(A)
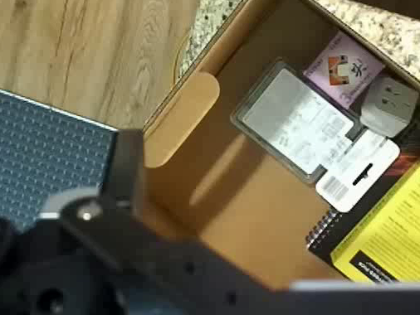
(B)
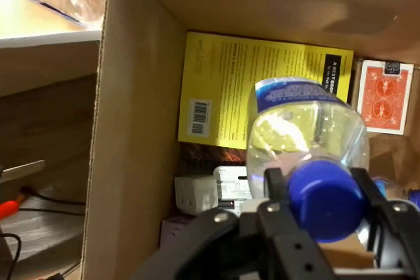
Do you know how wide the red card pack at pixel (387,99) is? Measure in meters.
about 0.067 m
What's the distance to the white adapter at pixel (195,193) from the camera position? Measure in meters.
about 0.453 m
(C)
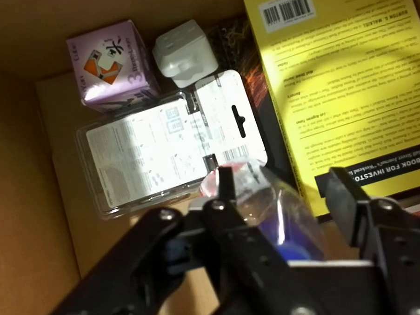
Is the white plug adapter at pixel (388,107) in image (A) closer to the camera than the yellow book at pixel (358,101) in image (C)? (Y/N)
N
